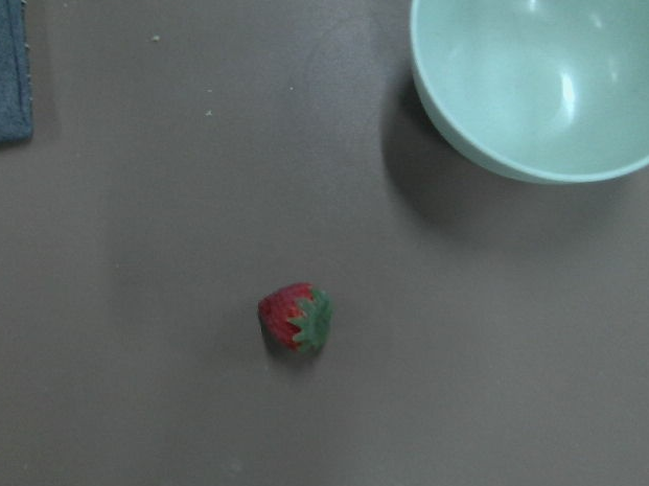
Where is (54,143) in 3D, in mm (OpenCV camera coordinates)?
(-144, -53, 256)

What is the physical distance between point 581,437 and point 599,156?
0.139 meters

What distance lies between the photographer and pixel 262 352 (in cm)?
24.5

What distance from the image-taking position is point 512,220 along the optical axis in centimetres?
25.6

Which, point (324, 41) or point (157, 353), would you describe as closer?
point (157, 353)

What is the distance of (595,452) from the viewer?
242 millimetres

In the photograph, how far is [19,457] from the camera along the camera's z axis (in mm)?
236

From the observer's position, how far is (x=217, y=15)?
26.8 centimetres

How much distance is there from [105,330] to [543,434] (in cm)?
22.7

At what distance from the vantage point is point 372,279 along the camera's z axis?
0.823ft

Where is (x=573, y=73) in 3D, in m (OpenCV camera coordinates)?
(0.131, -0.090, 0.255)

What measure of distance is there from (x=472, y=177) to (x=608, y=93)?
0.258ft

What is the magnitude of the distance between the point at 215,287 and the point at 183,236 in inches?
1.26

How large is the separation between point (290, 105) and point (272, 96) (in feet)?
0.035

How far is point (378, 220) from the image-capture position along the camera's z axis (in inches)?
10.04

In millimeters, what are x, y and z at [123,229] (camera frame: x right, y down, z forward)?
(-105, -7, 252)

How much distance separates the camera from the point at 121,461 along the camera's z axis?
9.33 inches

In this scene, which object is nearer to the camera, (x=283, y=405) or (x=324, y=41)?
(x=283, y=405)

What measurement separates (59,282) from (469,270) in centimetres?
21.2

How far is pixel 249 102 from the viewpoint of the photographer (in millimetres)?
262
